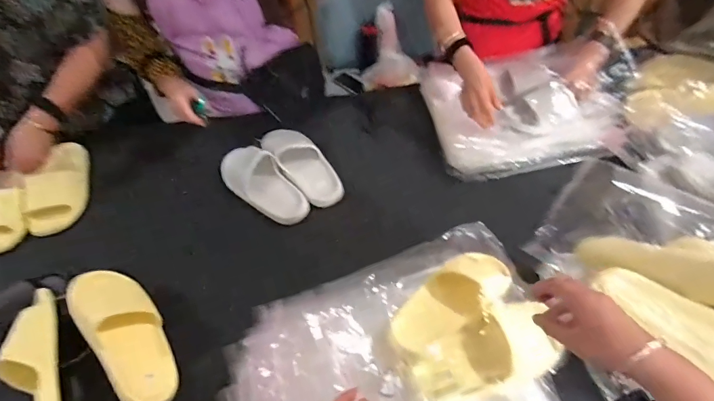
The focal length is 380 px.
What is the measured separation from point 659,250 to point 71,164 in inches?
45.97

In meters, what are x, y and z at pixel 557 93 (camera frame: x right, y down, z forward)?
(0.428, -0.230, 0.814)

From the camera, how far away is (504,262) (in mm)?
681

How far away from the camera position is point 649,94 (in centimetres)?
82.9

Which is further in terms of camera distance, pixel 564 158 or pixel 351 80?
pixel 351 80

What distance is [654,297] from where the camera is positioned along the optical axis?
534mm

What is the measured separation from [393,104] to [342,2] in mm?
666

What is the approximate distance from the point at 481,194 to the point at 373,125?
0.343 metres

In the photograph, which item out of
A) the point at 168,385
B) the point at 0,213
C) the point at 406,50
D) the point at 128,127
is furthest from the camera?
the point at 406,50

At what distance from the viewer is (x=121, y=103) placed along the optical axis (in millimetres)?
1011

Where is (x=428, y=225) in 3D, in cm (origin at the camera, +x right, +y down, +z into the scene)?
(20.1, 7.1, 107.0)

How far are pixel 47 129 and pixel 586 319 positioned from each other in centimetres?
106.3

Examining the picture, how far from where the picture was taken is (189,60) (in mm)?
884

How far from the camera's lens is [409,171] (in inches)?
41.66

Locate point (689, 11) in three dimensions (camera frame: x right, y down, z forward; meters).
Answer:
(0.811, -0.459, 0.927)

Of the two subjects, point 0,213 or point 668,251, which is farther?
point 0,213

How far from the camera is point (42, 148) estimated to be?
85.0 cm

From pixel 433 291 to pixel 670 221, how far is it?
0.341 metres

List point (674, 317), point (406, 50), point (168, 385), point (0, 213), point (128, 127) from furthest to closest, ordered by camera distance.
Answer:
point (406, 50)
point (128, 127)
point (0, 213)
point (168, 385)
point (674, 317)

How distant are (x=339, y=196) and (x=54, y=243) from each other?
2.091 feet

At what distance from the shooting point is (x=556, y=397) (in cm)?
56.3

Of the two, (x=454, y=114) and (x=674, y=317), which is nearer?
(x=674, y=317)

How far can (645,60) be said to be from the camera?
0.941m
